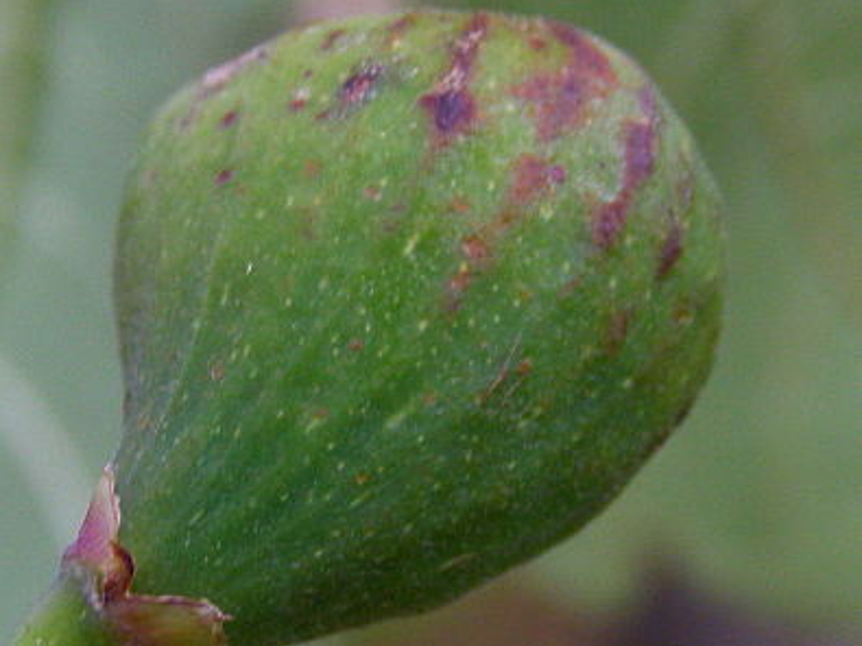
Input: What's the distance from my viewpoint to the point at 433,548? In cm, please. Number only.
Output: 11.6
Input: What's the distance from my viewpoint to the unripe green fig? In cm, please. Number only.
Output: 11.2
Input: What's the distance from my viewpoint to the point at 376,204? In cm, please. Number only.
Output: 11.2
